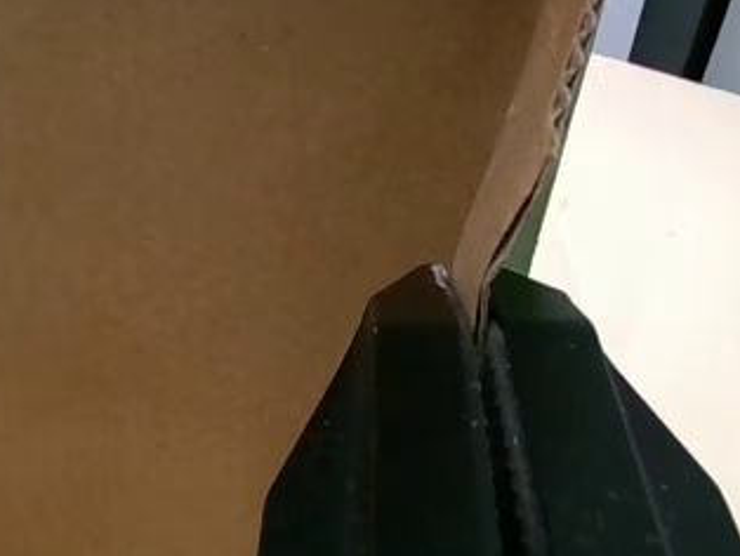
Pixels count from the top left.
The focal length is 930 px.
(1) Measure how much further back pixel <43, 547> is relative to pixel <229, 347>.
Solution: 2 inches
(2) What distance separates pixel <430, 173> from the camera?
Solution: 5 inches
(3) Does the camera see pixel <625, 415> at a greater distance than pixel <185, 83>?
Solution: no
